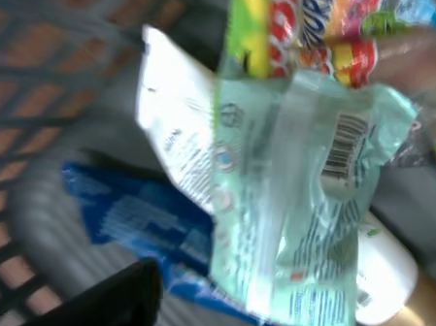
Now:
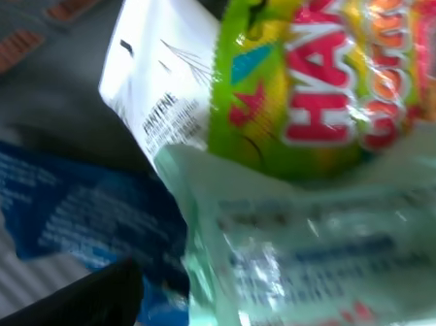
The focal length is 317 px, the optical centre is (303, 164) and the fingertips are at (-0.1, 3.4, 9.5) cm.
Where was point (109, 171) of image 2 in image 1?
[145, 182]
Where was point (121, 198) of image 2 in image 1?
[153, 202]
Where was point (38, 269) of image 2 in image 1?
[106, 251]
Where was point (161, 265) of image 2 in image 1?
[179, 251]
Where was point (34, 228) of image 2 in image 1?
[94, 225]
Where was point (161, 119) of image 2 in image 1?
[173, 146]
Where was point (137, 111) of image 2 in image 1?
[158, 140]
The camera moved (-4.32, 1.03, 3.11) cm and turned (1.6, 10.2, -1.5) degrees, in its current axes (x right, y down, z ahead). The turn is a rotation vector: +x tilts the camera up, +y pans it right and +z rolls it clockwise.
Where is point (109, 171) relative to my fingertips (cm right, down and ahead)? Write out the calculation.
In image 1: (145, 182)
Lens distortion: small
Without the rotation = (145, 182) rotated by (-1.6, -10.2, 1.5) degrees = (66, 188)
Disparity in x = 66 - 109 = -43 px
Pixels from centre = 66 - 303 = -237 px
Depth = (focal length * move right - pixels from centre * move ahead) / disparity = (317 * (-4.32) - (-237) * 3.11) / (-43) = (-1369.44 - (-737.07)) / (-43) = -632.37 / (-43) = 14.7 cm
Right of the camera = (x - centre x) * depth / focal length = (109 - 303) * 14.7 / 317 = -9.0 cm
Down from the camera = (y - centre y) * depth / focal length = (171 - 164) * 14.7 / 317 = 0.3 cm
Offset = (right, down, depth) - fingertips = (-9.0, 0.3, 14.7) - (-0.1, 3.4, 9.5) = (-8.9, -3.1, 5.2) cm
If I closed now, would that point be between the fingertips? no
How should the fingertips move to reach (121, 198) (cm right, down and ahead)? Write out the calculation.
In image 1: (153, 202)
Lens distortion: small
Without the rotation = (153, 202) rotated by (-1.6, -10.2, 1.5) degrees = (75, 211)
Disparity in x = 75 - 121 = -46 px
Pixels from centre = 75 - 303 = -228 px
Depth = (focal length * move right - pixels from centre * move ahead) / disparity = (317 * (-4.32) - (-228) * 3.11) / (-46) = (-1369.44 - (-709.08)) / (-46) = -660.36 / (-46) = 14.4 cm
Right of the camera = (x - centre x) * depth / focal length = (121 - 303) * 14.4 / 317 = -8.3 cm
Down from the camera = (y - centre y) * depth / focal length = (198 - 164) * 14.4 / 317 = 1.5 cm
Offset = (right, down, depth) - fingertips = (-8.3, 1.5, 14.4) - (-0.1, 3.4, 9.5) = (-8.2, -1.9, 4.9) cm
If I closed now, would that point be between the fingertips? no
